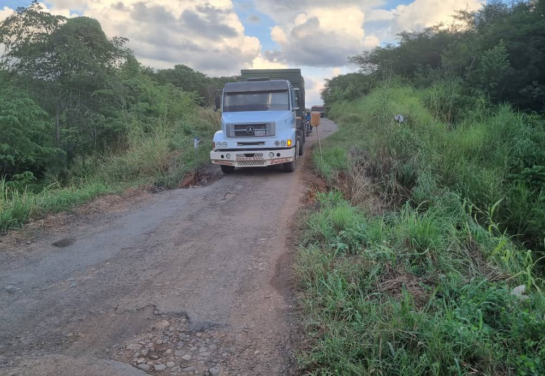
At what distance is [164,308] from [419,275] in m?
2.86

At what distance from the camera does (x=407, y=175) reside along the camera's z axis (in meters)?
8.75

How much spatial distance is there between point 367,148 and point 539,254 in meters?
4.57

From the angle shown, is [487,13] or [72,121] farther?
[487,13]

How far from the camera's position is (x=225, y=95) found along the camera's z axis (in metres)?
11.1

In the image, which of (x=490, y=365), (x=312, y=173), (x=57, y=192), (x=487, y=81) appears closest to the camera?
(x=490, y=365)

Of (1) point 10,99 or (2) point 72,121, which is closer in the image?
(1) point 10,99

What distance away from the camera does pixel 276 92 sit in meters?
11.0

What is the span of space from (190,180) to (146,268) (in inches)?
233

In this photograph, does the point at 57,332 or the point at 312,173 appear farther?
the point at 312,173

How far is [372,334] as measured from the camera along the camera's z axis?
10.7ft

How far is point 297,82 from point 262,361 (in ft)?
44.8

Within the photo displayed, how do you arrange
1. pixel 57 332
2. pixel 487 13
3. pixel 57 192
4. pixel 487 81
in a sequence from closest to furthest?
pixel 57 332, pixel 57 192, pixel 487 81, pixel 487 13

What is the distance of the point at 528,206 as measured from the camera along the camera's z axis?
8.09 metres

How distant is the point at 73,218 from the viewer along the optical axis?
281 inches

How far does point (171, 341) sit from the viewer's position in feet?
11.6

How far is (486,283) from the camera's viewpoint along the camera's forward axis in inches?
160

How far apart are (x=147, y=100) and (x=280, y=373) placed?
18817 millimetres

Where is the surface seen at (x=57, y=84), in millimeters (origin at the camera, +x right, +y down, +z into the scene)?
(-7521, -3632, 13414)

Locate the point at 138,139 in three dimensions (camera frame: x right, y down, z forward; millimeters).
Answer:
(-4906, -1778, 14023)

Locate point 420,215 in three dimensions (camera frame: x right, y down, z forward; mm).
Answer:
(2312, 434, 5977)

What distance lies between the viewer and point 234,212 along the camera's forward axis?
7336mm

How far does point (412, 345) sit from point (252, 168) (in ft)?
28.2
